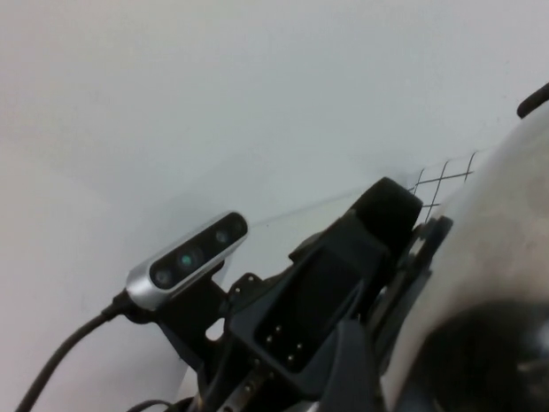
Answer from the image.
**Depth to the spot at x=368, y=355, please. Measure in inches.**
3.8

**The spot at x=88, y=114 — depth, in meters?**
0.946

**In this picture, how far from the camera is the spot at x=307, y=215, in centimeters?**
103.2

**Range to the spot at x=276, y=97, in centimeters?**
70.4

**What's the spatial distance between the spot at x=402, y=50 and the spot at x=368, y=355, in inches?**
19.5

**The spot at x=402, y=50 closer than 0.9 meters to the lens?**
yes

